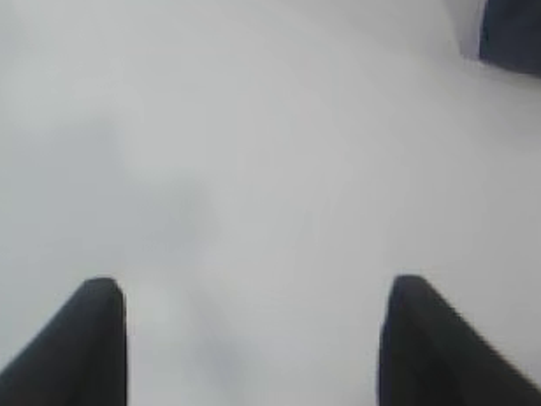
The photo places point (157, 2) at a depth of 411 mm.
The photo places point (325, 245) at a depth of 366 mm.
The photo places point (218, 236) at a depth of 367 mm.
